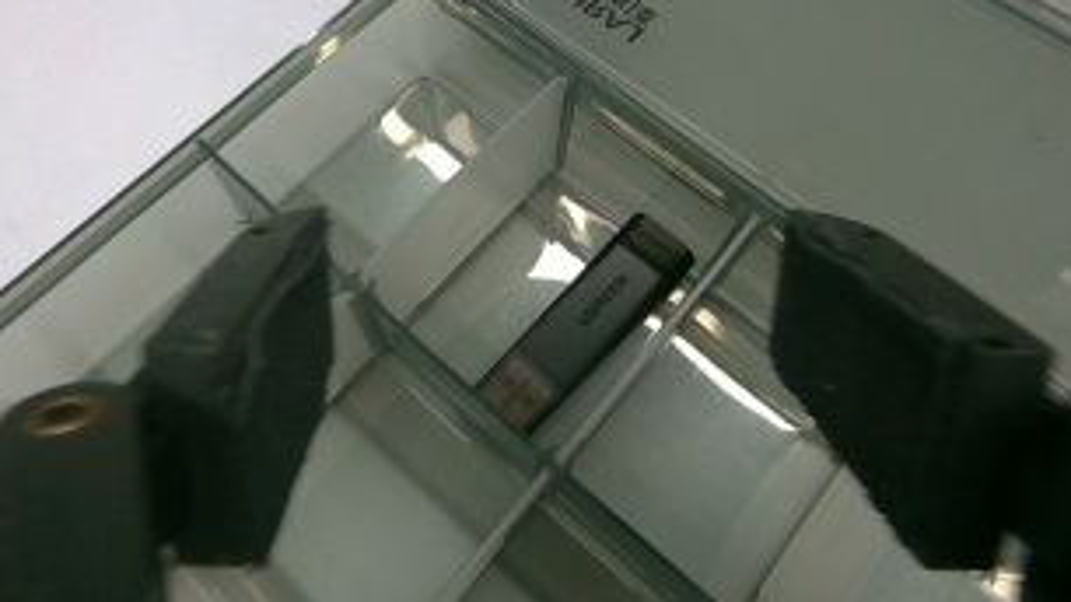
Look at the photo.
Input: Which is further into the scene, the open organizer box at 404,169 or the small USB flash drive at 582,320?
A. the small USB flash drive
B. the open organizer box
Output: B. the open organizer box
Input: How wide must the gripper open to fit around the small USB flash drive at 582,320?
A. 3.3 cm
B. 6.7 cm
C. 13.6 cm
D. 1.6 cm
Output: D. 1.6 cm
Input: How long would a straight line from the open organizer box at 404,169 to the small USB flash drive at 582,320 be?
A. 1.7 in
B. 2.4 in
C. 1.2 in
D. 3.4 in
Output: B. 2.4 in
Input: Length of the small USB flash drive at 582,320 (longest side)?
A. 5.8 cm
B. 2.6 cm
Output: A. 5.8 cm
